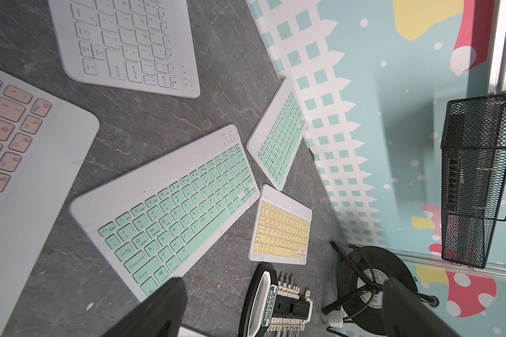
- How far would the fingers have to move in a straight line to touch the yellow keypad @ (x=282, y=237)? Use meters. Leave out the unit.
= 0.400
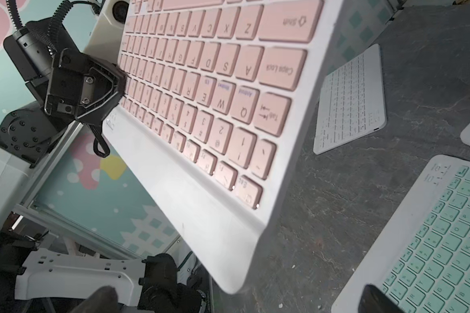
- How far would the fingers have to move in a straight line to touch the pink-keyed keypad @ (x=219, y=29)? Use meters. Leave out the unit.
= 0.128
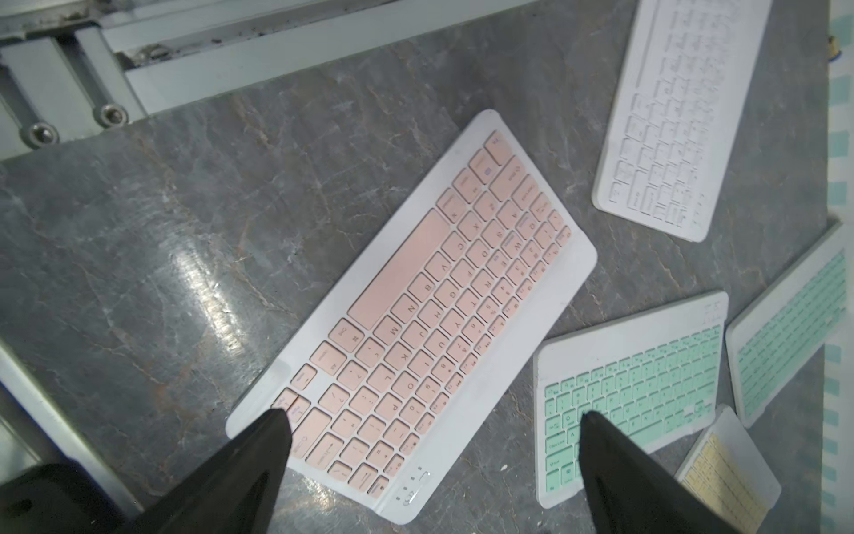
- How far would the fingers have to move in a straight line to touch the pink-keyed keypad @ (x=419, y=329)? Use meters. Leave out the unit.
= 0.104
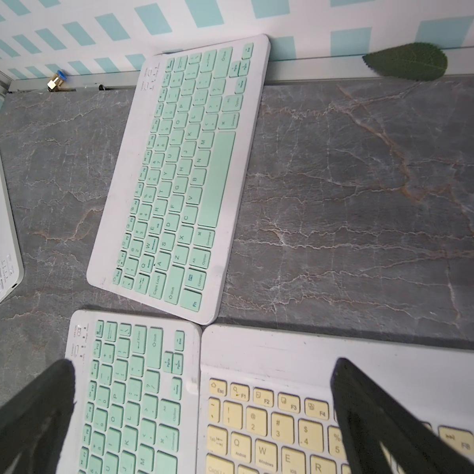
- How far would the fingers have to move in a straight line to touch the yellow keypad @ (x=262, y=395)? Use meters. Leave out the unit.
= 0.113
